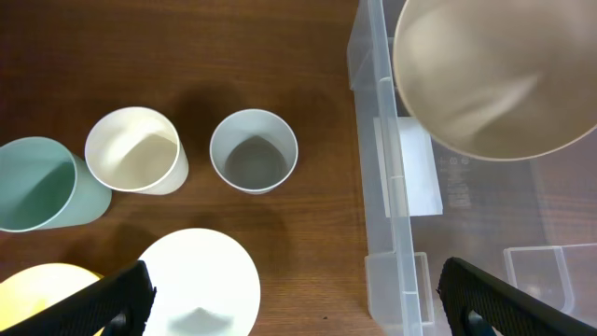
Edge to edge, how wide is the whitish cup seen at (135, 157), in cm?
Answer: approximately 8.1 centimetres
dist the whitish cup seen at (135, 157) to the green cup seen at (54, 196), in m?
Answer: approximately 0.089 metres
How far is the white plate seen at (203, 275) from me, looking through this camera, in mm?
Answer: approximately 311 millimetres
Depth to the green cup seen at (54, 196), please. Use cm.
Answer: approximately 30.9 centimetres
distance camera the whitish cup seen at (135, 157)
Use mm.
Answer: approximately 321 millimetres
